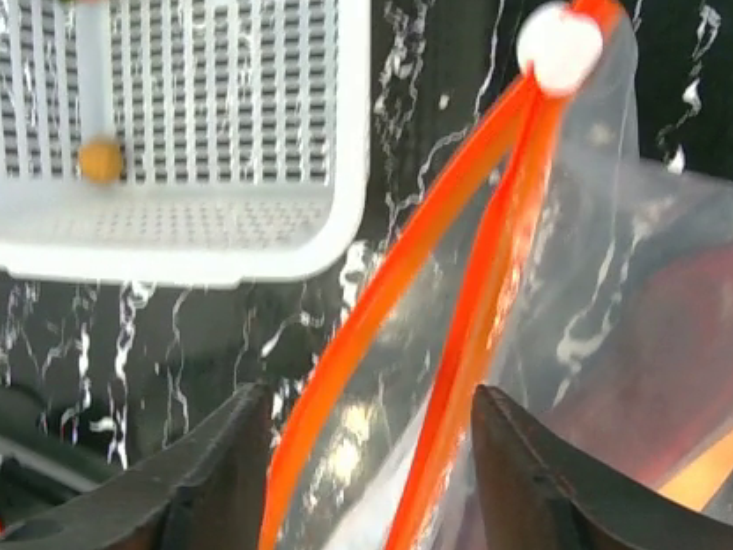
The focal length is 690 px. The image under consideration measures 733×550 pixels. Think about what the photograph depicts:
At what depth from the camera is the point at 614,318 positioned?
13.87 inches

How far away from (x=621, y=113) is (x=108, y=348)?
0.360 metres

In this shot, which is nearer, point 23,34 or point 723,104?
point 723,104

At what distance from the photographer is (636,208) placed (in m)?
0.344

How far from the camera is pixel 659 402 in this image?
1.139 ft

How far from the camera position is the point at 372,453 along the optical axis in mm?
411

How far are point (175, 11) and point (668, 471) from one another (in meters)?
0.386

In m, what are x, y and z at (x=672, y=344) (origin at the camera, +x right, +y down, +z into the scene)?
(0.154, 0.035, 0.343)

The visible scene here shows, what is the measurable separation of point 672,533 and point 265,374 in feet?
1.245

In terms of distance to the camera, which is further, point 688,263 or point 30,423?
point 30,423

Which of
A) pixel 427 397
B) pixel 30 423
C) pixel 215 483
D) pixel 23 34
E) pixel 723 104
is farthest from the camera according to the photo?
pixel 30 423

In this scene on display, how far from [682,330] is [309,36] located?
0.257m

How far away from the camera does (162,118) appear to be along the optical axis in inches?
17.49

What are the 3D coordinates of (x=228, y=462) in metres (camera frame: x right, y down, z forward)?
(-0.021, 0.028, 0.102)

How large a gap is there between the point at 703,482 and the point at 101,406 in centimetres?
39.0

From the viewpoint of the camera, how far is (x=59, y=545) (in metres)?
0.064

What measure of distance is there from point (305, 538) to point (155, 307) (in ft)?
0.592

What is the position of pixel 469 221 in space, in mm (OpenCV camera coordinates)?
(56, -29, 376)

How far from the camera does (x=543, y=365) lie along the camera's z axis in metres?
0.368

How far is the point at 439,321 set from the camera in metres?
0.388

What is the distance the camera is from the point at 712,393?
0.337 meters

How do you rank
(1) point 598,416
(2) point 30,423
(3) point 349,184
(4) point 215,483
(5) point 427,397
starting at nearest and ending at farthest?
(4) point 215,483 < (3) point 349,184 < (1) point 598,416 < (5) point 427,397 < (2) point 30,423
